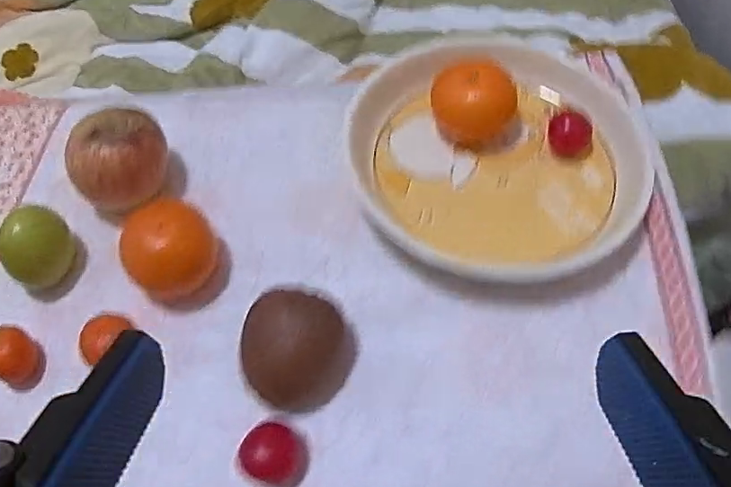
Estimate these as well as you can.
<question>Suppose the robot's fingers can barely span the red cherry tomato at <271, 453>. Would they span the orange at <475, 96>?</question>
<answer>no</answer>
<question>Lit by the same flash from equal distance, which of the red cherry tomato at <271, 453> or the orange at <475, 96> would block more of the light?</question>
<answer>the orange</answer>
